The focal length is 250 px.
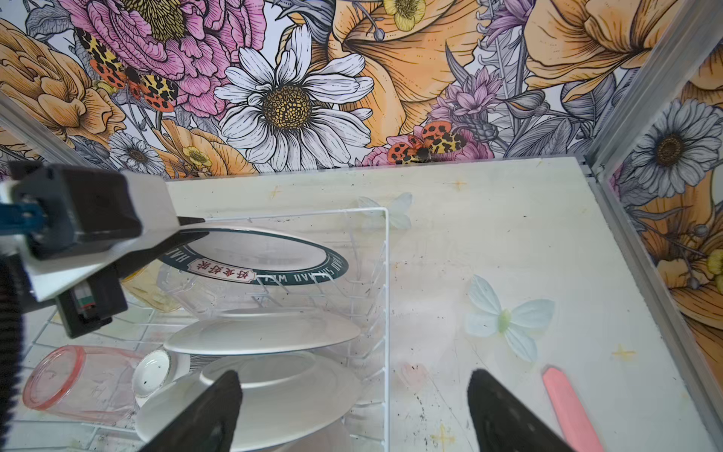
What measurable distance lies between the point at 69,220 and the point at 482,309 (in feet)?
1.270

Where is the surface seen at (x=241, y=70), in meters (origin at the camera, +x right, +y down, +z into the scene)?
(-0.194, -0.272, 0.435)

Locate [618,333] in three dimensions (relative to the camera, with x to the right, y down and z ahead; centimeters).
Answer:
(31.6, 10.5, 30.1)

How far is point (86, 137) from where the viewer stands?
608 millimetres

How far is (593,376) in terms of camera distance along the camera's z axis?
0.284 metres

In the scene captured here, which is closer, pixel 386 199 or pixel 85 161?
pixel 386 199

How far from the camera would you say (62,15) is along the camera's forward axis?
40.5cm

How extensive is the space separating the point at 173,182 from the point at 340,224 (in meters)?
0.482

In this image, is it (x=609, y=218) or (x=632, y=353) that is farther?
(x=609, y=218)

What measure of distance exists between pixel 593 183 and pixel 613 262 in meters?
0.159

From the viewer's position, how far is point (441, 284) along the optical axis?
37.2 cm

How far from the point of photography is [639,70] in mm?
365

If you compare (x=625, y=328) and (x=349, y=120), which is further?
(x=349, y=120)

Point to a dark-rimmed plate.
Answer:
(258, 251)

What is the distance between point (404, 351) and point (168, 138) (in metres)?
0.651

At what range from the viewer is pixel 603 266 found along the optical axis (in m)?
0.344

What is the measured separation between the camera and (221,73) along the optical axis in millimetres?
444

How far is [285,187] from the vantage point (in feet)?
1.811
